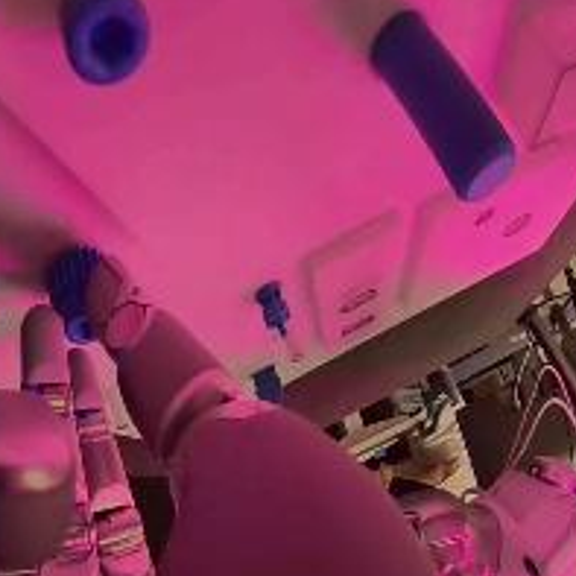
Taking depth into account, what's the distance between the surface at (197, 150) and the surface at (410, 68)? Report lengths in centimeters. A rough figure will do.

6

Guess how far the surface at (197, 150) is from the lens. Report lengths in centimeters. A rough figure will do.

12

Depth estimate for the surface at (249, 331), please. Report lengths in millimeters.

229

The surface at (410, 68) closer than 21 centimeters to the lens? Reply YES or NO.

YES

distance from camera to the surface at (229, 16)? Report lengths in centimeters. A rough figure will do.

9

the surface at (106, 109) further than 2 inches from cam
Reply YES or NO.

YES

